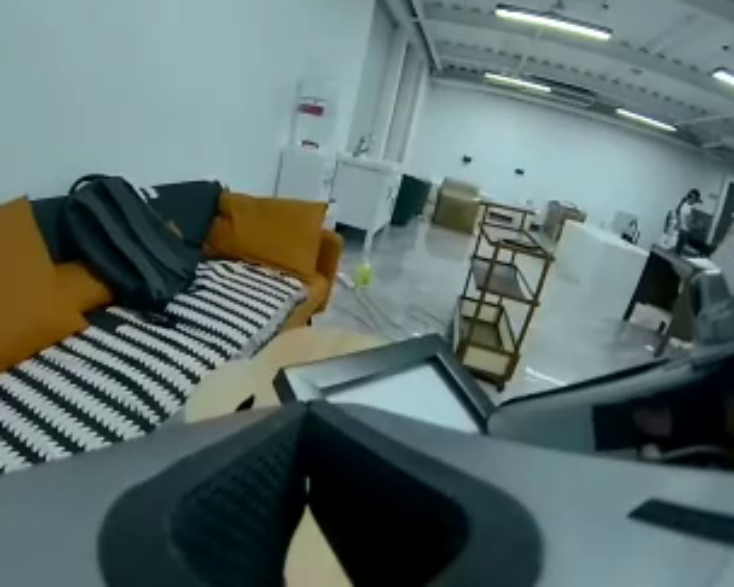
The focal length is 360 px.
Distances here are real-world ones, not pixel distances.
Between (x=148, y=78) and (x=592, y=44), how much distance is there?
488.8 centimetres

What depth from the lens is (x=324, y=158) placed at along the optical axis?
2.09 metres

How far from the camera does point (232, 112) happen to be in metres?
1.50

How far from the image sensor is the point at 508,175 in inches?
192.35

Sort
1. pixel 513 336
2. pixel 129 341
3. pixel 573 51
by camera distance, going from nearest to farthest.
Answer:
1. pixel 129 341
2. pixel 513 336
3. pixel 573 51

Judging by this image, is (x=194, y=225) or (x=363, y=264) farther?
(x=363, y=264)

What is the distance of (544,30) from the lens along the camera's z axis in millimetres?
3552

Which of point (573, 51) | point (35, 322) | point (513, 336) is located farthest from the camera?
point (573, 51)

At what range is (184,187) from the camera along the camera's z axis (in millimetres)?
1332

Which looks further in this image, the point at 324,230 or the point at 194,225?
the point at 324,230

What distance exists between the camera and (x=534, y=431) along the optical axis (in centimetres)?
16.5

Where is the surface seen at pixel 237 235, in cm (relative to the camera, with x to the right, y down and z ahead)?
(-53.6, -23.4, 143.7)

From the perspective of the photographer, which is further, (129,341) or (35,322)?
(129,341)

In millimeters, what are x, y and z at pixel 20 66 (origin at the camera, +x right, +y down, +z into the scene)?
(-879, -557, 551)

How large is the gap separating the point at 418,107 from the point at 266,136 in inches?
139.40

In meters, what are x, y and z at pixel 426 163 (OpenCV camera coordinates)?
(0.863, -1.781, 4.875)

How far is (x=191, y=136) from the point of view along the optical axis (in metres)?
1.30

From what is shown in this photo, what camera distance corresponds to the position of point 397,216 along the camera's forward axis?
169.47 inches

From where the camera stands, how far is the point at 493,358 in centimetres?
181.3

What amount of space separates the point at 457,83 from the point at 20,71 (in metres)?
5.17

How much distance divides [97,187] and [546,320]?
10.430ft

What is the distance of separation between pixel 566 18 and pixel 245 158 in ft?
11.21

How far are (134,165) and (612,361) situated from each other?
3.21 m
